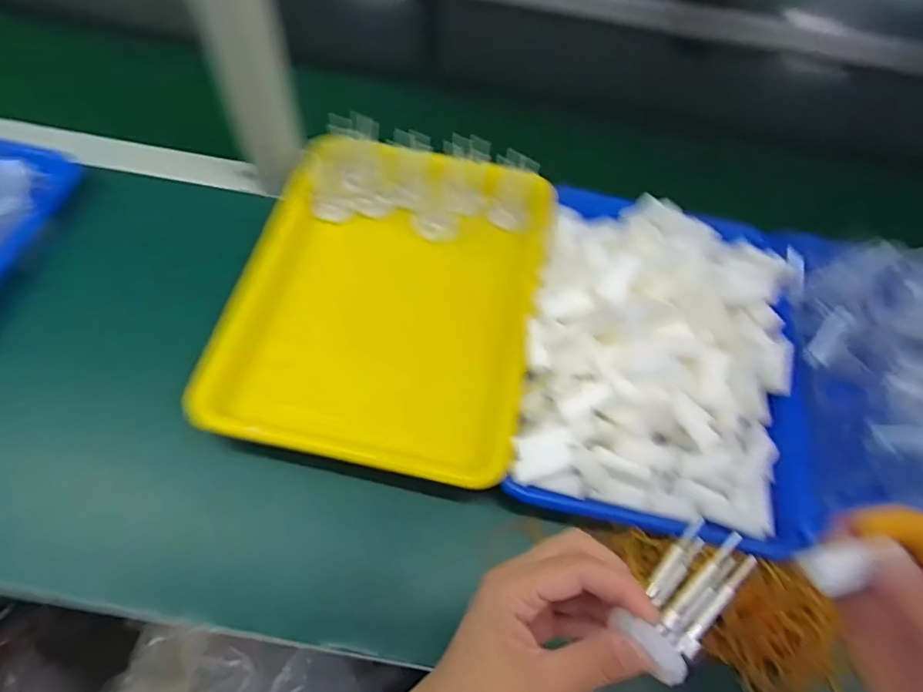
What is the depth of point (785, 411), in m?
0.44
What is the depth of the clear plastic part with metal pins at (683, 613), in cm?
26.9
